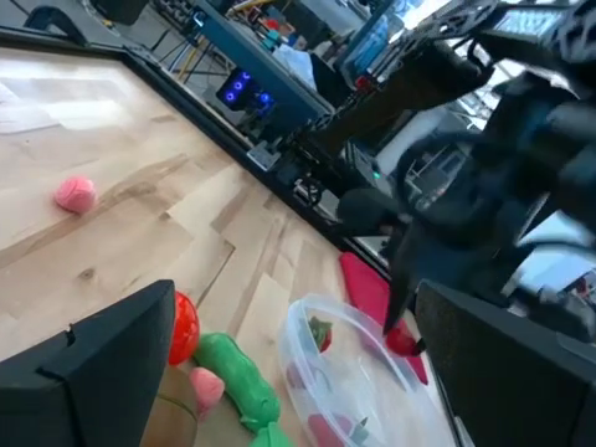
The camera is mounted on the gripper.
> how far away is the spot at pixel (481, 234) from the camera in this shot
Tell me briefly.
It's 27.2cm away.
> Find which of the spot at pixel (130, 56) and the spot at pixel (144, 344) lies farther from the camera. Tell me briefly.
the spot at pixel (130, 56)
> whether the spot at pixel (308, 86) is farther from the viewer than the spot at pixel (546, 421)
yep
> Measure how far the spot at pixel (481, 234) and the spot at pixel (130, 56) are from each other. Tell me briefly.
Best guess: 74.6cm.
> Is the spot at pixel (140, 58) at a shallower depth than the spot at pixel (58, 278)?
nope
